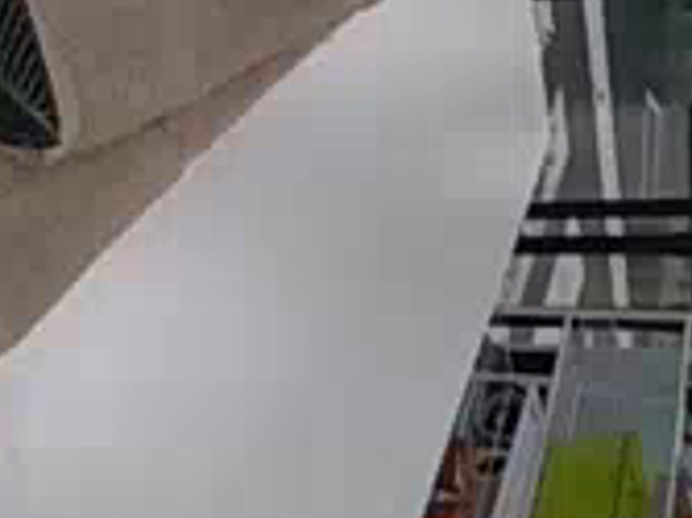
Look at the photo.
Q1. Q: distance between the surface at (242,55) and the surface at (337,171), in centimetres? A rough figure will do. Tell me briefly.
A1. distance from the surface at (242,55) to the surface at (337,171) is roughly 17 centimetres

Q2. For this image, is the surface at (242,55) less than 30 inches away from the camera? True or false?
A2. true

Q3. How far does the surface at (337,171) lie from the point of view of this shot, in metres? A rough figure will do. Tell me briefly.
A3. The distance between the lens and the surface at (337,171) is 0.62 metres.

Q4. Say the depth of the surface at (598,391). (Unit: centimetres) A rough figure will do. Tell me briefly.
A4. From the lens, the surface at (598,391) is about 228 centimetres away.

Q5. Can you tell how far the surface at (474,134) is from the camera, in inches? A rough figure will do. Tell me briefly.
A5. From where the picture was taken, the surface at (474,134) is about 35 inches away.

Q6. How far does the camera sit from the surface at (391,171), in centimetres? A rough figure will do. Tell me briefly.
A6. From the viewpoint of this photo, the surface at (391,171) is 70 centimetres away.

